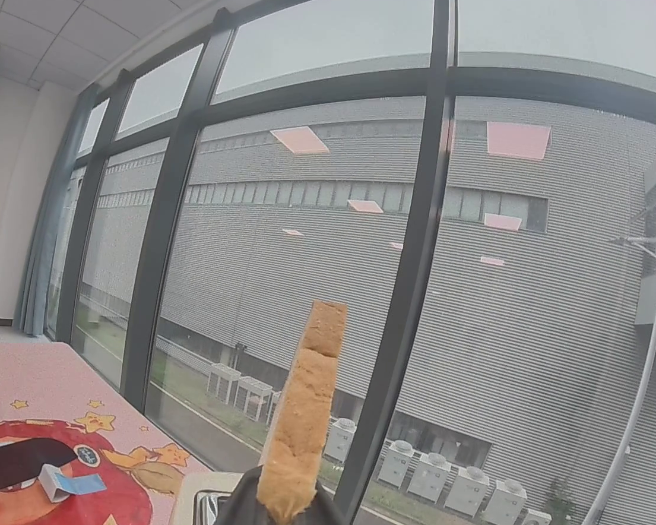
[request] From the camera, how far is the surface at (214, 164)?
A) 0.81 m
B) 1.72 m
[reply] B)
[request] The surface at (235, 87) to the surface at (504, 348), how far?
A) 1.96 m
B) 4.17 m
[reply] A)
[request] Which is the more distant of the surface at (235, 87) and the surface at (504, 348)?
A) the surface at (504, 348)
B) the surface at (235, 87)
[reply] B)
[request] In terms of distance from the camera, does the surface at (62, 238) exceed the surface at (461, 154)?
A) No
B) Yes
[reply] B)
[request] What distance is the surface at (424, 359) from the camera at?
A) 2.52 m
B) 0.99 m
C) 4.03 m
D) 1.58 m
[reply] B)
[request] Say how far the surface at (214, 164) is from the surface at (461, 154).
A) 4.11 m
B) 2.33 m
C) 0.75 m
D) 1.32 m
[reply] D)
